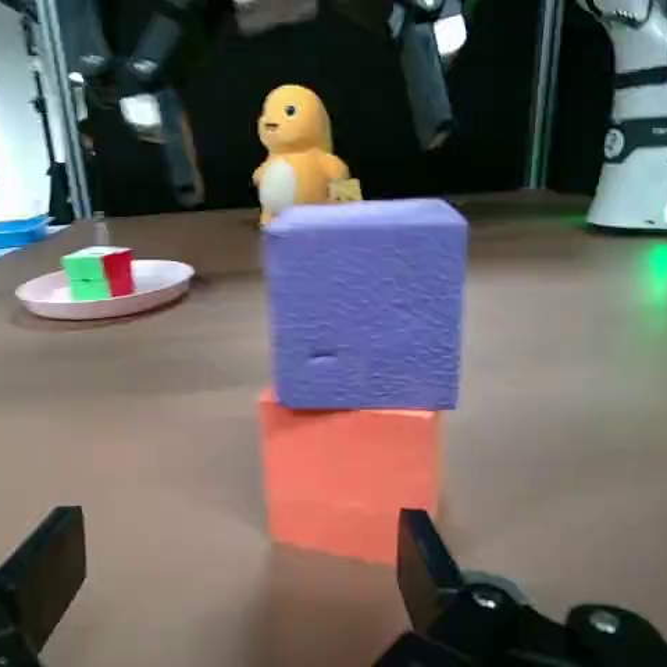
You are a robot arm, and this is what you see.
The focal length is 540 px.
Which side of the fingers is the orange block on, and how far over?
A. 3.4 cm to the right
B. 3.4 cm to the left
A
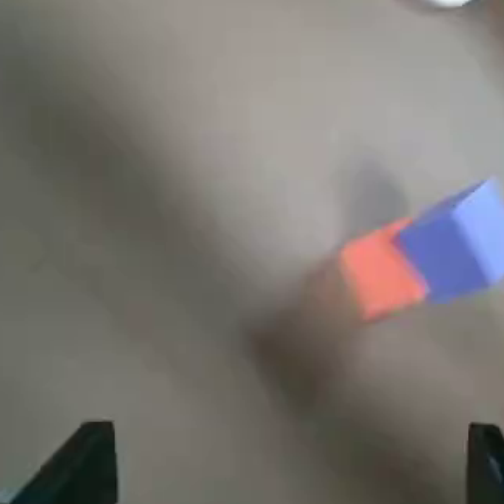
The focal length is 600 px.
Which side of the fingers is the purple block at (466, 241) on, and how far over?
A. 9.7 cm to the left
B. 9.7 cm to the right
B
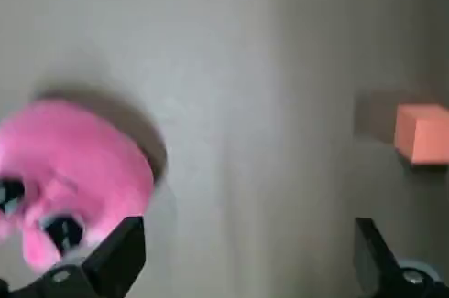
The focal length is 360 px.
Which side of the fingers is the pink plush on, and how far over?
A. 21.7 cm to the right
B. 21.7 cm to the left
B
